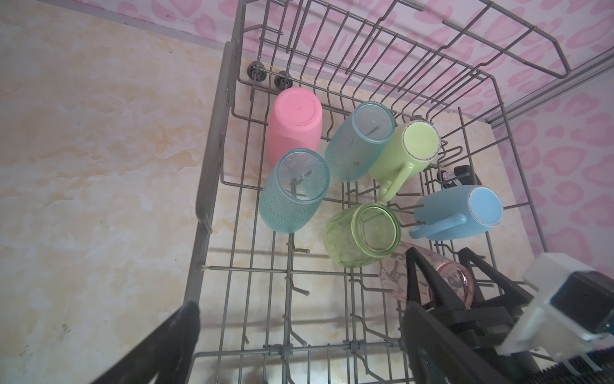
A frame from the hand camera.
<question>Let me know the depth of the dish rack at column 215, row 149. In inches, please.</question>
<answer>around 5.5 inches</answer>
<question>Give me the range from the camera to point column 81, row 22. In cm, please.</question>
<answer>around 33.7 centimetres</answer>
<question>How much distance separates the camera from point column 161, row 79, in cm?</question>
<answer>around 35.5 centimetres</answer>
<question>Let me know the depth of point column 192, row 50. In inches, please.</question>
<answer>around 15.3 inches</answer>
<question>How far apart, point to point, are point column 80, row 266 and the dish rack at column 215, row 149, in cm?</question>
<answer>around 26.1 centimetres</answer>
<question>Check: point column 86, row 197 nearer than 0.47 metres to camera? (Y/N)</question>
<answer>Y</answer>
